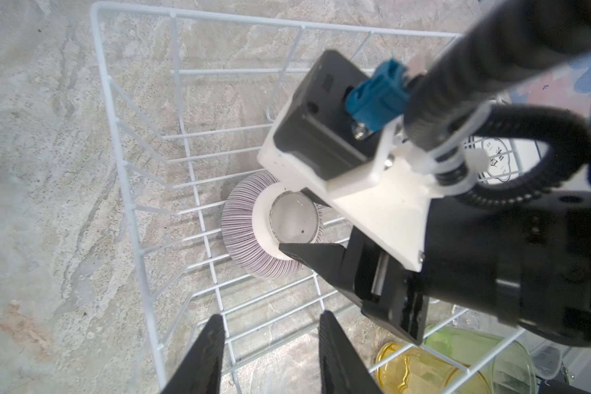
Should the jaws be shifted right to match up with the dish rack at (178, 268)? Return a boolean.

false

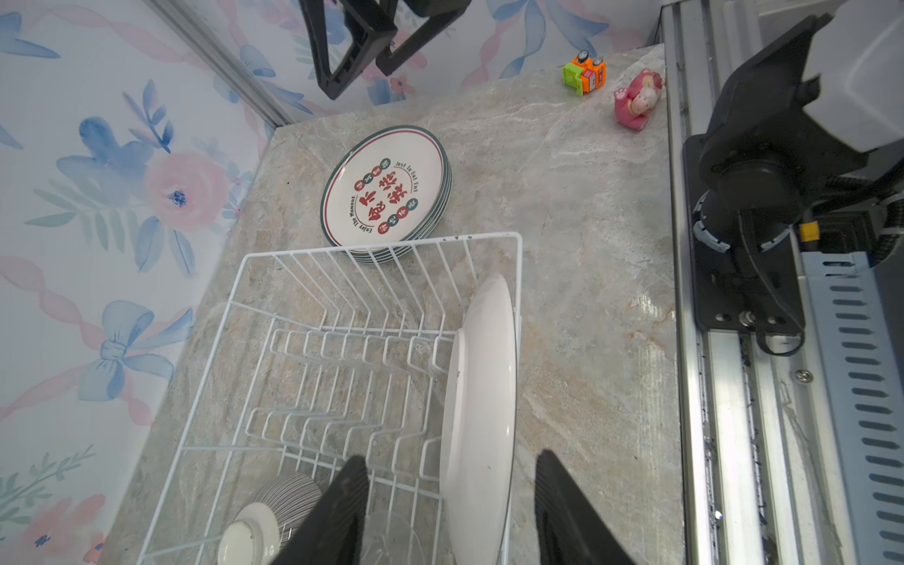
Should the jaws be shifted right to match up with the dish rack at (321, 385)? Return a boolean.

false

